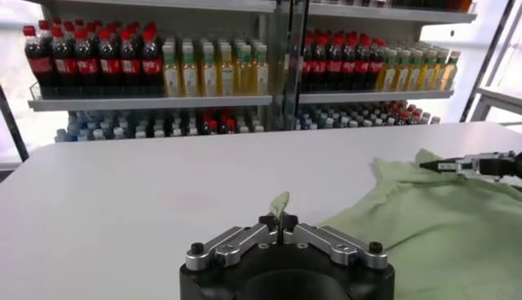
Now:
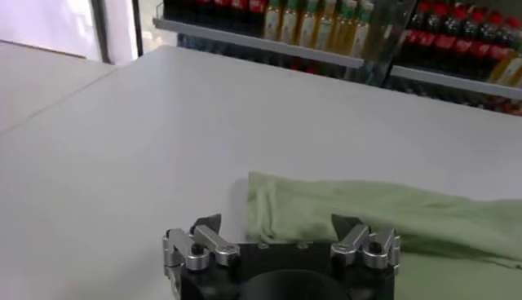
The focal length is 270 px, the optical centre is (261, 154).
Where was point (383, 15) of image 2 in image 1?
[277, 52]
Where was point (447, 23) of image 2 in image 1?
[331, 50]
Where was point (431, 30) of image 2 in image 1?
[320, 59]
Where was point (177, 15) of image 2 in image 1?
[59, 92]
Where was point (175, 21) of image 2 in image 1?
[59, 99]
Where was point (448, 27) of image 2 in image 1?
[333, 54]
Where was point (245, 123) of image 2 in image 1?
[173, 231]
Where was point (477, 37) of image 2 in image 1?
[357, 58]
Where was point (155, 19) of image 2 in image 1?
[32, 102]
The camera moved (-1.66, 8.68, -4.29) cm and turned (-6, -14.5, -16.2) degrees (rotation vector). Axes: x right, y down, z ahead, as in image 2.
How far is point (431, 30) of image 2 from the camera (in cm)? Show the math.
Same point in image 1: (320, 59)
Lens distortion: small
With the camera's turn undone = (320, 59) rotated by (6, 14.5, 16.2) degrees = (435, 48)
Disparity in y = 48 - 30 = 18 px
Pixels from centre = 48 - 154 = -106 px
Depth = (focal length · move down - pixels from centre · move ahead) / disparity = (270 · 8.68 - (-106) · (-4.29)) / 18 = (2343.6 - 454.74) / 18 = 1888.86 / 18 = 104.9 cm
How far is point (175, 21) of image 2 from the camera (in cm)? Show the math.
Same point in image 1: (59, 99)
Lens distortion: small
With the camera's turn undone = (59, 99) rotated by (6, 14.5, 16.2) degrees = (168, 38)
Disparity in y = 38 - 21 = 17 px
Pixels from centre = 38 - 154 = -116 px
Depth = (focal length · move down - pixels from centre · move ahead) / disparity = (270 · 8.68 - (-116) · (-4.29)) / 17 = (2343.6 - 497.64) / 17 = 1845.96 / 17 = 108.6 cm
